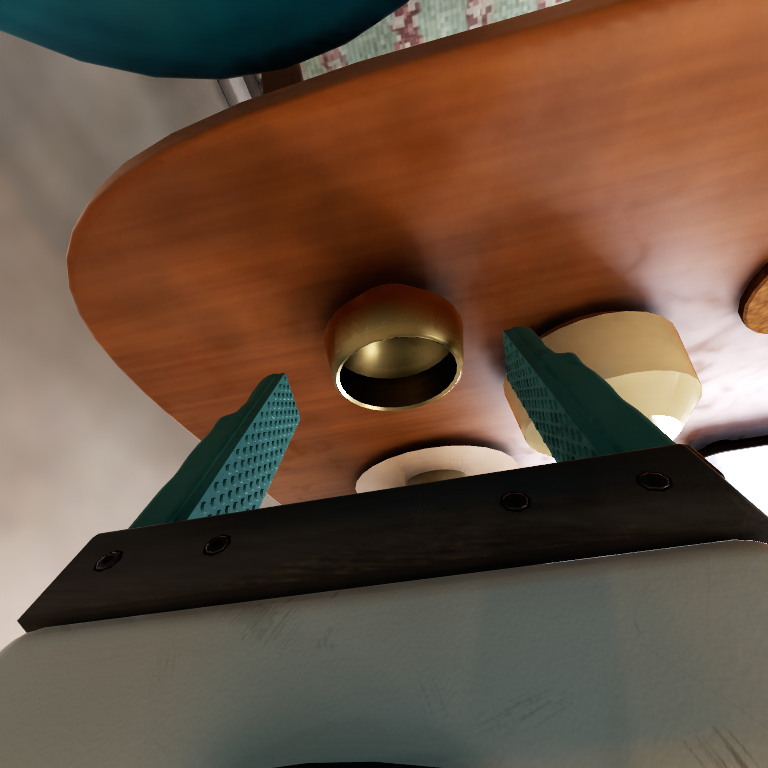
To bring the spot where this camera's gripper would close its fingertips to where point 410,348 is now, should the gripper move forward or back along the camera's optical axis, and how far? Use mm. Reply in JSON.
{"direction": "forward", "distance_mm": 42}

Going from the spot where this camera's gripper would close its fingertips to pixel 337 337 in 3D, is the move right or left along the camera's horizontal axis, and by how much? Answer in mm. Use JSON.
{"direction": "left", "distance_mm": 26}

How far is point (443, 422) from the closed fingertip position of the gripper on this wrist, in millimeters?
138

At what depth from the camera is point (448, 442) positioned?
342 mm

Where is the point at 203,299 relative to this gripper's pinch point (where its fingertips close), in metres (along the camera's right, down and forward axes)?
(-0.090, -0.037, 0.013)

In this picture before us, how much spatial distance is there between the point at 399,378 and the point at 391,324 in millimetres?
63

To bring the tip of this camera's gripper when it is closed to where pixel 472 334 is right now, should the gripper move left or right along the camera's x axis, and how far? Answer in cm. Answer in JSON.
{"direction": "right", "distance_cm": 4.4}

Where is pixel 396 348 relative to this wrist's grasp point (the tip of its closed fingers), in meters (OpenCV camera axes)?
(0.001, -0.016, 0.044)

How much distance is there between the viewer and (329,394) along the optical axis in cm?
27.2

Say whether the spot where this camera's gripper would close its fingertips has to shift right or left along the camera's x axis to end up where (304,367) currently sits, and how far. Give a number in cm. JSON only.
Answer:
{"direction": "left", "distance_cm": 5.2}

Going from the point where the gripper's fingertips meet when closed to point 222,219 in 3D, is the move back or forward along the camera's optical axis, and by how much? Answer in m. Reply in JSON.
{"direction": "back", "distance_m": 0.020}

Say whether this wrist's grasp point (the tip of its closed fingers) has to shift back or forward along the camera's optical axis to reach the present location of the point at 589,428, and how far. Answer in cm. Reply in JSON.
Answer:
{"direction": "back", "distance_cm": 8.7}

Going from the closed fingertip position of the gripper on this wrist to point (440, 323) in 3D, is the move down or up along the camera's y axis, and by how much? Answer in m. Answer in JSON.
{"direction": "up", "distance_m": 0.022}

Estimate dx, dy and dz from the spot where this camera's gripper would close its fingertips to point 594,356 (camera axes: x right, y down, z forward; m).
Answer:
(0.098, -0.010, 0.022)

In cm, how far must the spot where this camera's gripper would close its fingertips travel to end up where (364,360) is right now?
4.4

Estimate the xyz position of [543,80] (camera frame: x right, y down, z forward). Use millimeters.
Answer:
(51, -98, 136)

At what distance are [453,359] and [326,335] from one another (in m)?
0.063

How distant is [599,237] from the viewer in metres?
0.188

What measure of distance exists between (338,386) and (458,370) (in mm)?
56

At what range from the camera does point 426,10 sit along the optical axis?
0.700 metres
